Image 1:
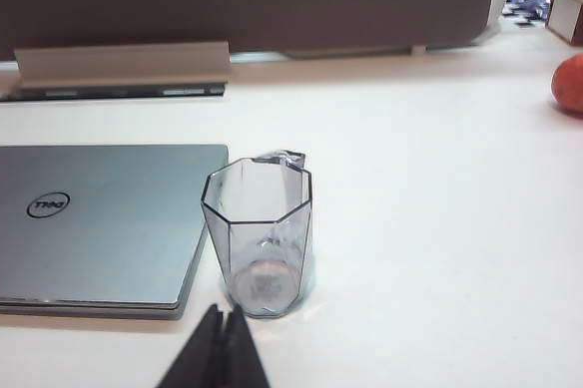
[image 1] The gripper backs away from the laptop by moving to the right.
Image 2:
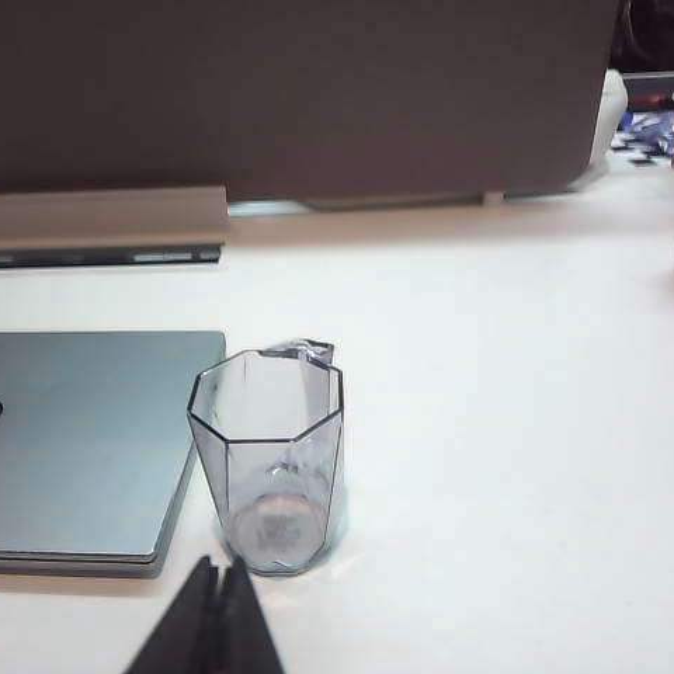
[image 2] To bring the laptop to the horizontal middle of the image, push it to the right.
